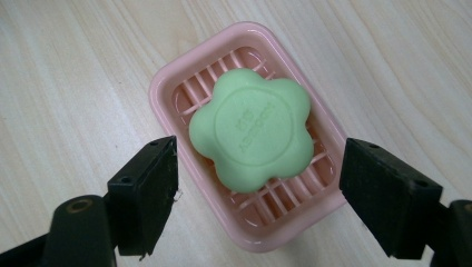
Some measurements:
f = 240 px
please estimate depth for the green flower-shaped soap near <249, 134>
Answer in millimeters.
About 118 millimeters.

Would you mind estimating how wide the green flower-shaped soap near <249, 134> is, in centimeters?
About 6 centimeters.

